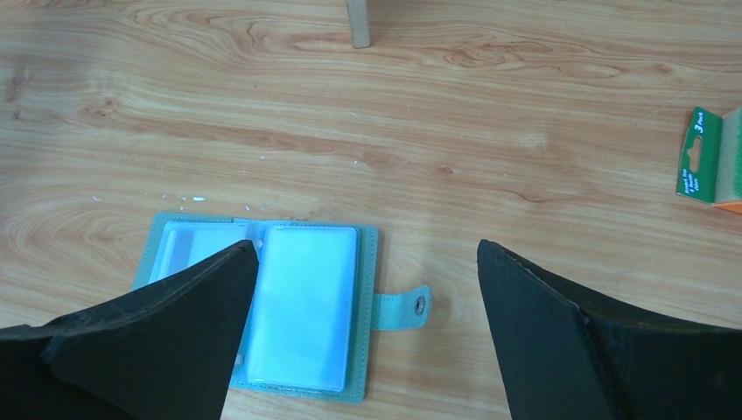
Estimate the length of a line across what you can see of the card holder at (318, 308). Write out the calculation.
True size ≈ 10.2 cm
Edge pixels: (270, 392), (291, 221)
Apparent size = √((291 - 270)² + (392 - 221)²) = 172 px
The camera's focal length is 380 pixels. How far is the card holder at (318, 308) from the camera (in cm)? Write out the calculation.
Depth = focal length × true size / apparent size = 380 × 10.2 / 172 = 22.5 cm
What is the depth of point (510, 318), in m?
0.114
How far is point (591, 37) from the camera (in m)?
0.290
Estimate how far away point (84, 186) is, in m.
0.278
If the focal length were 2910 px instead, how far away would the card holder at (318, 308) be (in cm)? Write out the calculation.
Depth = focal length × true size / apparent size = 2910 × 10.2 / 172 = 172.6 cm
